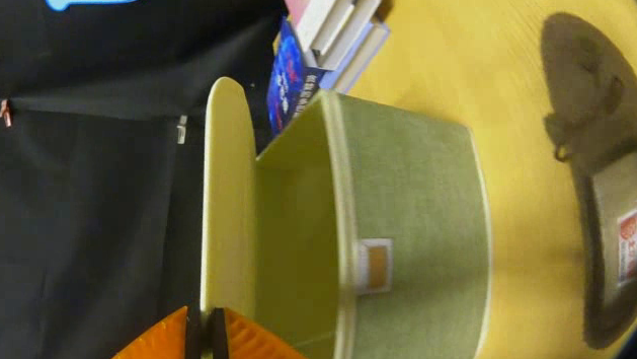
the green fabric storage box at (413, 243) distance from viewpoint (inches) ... 9.0
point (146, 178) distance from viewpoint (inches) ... 38.8
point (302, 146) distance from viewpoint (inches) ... 14.3
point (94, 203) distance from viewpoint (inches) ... 34.9
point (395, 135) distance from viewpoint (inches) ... 10.2
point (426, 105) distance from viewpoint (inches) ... 15.0
